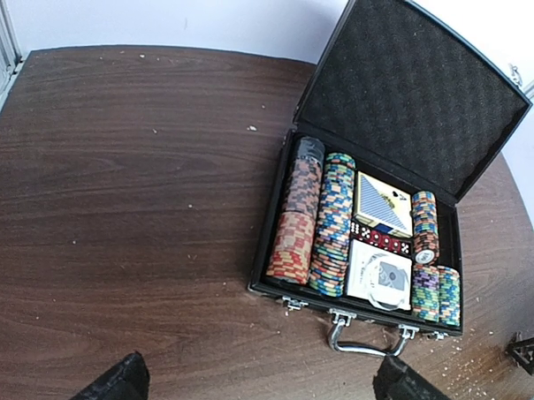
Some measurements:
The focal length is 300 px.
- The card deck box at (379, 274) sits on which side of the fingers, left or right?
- Right
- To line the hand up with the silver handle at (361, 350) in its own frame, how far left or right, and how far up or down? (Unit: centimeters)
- 11.0 cm to the right and 16.4 cm down
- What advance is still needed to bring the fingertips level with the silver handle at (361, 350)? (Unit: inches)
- 5.8 in
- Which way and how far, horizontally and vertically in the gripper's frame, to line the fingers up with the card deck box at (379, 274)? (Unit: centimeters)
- 13.2 cm to the right and 9.6 cm down
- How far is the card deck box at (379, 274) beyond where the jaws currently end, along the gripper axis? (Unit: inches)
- 7.8 in
